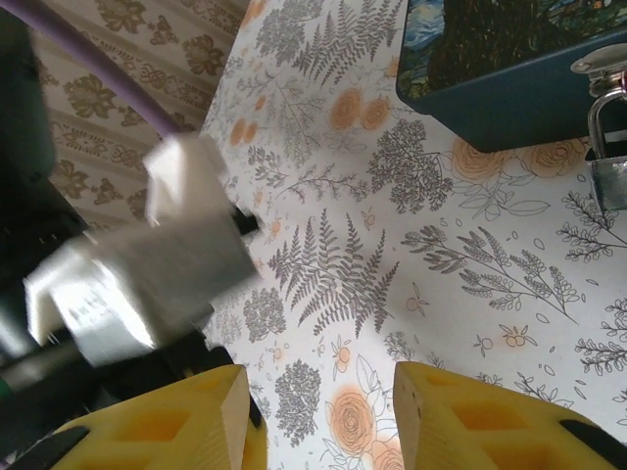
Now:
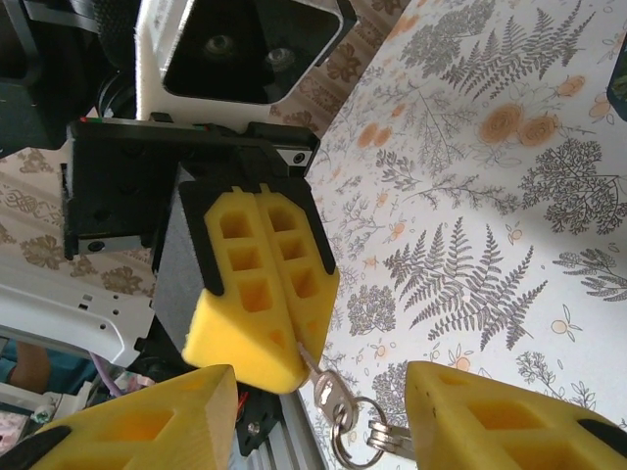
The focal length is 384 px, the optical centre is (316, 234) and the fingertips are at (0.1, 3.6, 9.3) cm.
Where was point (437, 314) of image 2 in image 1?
[318, 309]
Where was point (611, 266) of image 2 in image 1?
[443, 240]
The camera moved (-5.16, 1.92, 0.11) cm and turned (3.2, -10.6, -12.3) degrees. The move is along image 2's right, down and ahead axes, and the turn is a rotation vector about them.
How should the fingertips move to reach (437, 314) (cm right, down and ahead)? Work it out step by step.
In image 1: (318, 309)
Lens distortion: small
Without the rotation = (318, 309) rotated by (-3.2, 10.6, 12.3) degrees = (371, 339)
Parallax in x = 371 − 437 = -66 px
Pixels from centre = 371 − 316 = 55 px
Depth = (focal length × move right − pixels from centre × move ahead) / parallax = (384 × (-5.16) − 55 × 0.11) / (-66) = (-1981.44 − 6.05) / (-66) = -1987.49 / (-66) = 30.1 cm
Right of the camera = (x − centre x) × depth / focal length = (437 − 316) × 30.1 / 384 = 9.5 cm
Down from the camera = (y − centre y) × depth / focal length = (314 − 234) × 30.1 / 384 = 6.3 cm
Offset = (right, down, depth) − fingertips = (9.5, 6.3, 30.1) − (0.1, 3.6, 9.3) = (9.4, 2.7, 20.8) cm
Between the fingers? no
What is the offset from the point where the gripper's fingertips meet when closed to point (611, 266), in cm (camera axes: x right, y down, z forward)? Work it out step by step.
In image 1: (443, 240)
Lens distortion: small
Without the rotation = (443, 240) rotated by (-3.2, 10.6, 12.3) degrees = (521, 300)
Parallax in x = 521 − 611 = -90 px
Pixels from centre = 521 − 316 = 205 px
Depth = (focal length × move right − pixels from centre × move ahead) / parallax = (384 × (-5.16) − 205 × 0.11) / (-90) = (-1981.44 − 22.55) / (-90) = -2003.99 / (-90) = 22.3 cm
Right of the camera ≈ 17.4 cm
Down from the camera ≈ 1.9 cm
Offset = (right, down, depth) − fingertips = (17.4, 1.9, 22.3) − (0.1, 3.6, 9.3) = (17.3, -1.7, 13.0) cm
Between the fingers? no
